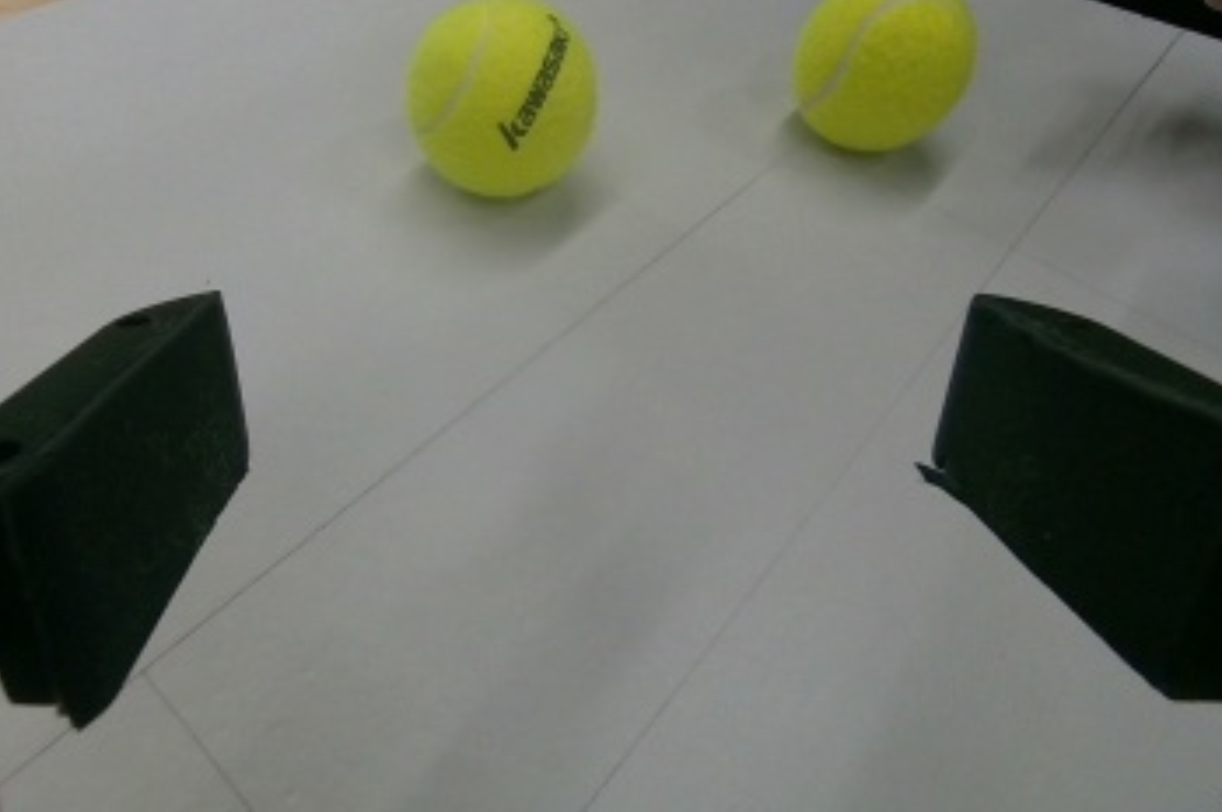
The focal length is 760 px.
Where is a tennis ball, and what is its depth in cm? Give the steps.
Location: (502, 64)
Opposite edges: (411, 94), (593, 94)
Span in pixels = 593 - 411 = 182 px
Real span ≈ 5.9 cm
Distance = focal length · real span / span in pixels = 760 · 5.9 / 182 = 24.6 cm
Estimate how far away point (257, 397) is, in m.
0.218
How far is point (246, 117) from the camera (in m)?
0.300
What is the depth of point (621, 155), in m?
0.304
